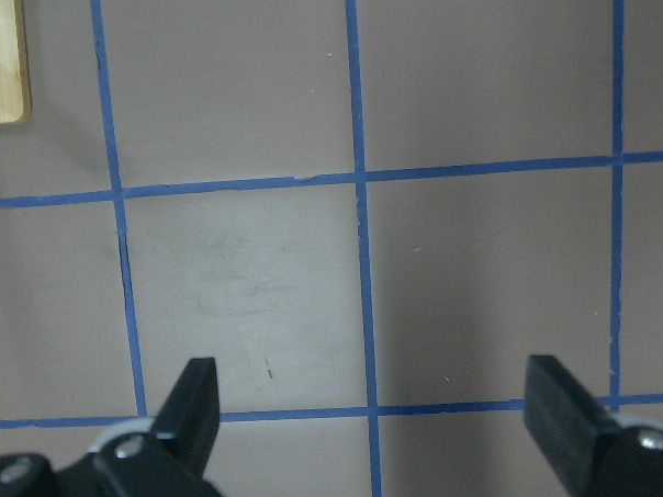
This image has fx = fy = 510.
The range from the camera to the point at (474, 332) is 0.504 m.
The estimated distance from the point at (322, 271) to the point at (616, 156) is 0.295 m.
Taking depth into account, the point at (36, 342) and the point at (429, 271) are 0.405 m apart.
Measured point to point, the point at (257, 218) and the point at (48, 19) are 0.270 m apart.
The camera is separated from the point at (322, 271) by 0.502 m.
The camera sees the point at (616, 156) at a depth of 0.472 m.
